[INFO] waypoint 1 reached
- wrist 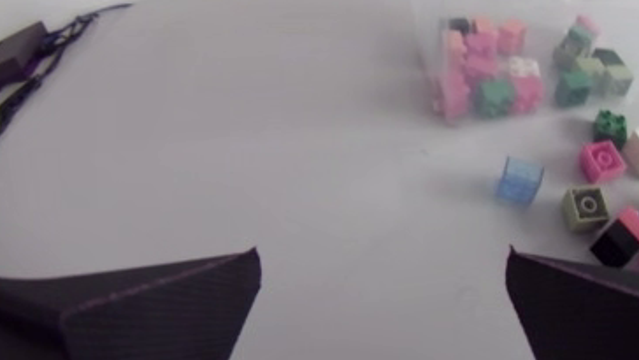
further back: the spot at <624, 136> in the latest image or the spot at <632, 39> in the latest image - The spot at <624, 136> in the latest image
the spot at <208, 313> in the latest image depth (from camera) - 8.2 centimeters
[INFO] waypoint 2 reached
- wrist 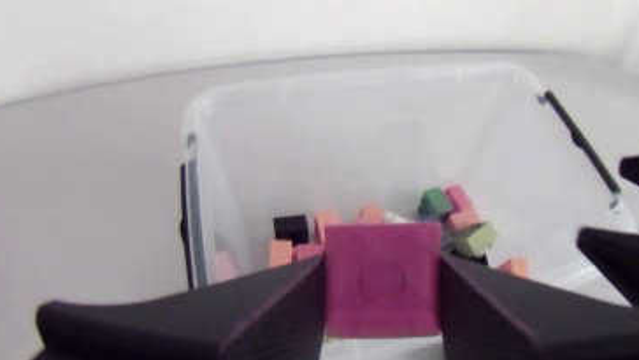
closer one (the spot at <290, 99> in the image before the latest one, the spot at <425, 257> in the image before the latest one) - The spot at <425, 257> in the image before the latest one
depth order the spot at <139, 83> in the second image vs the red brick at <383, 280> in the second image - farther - The spot at <139, 83> in the second image
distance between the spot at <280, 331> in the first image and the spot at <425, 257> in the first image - 12.2 centimeters
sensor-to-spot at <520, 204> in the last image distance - 33.1 centimeters
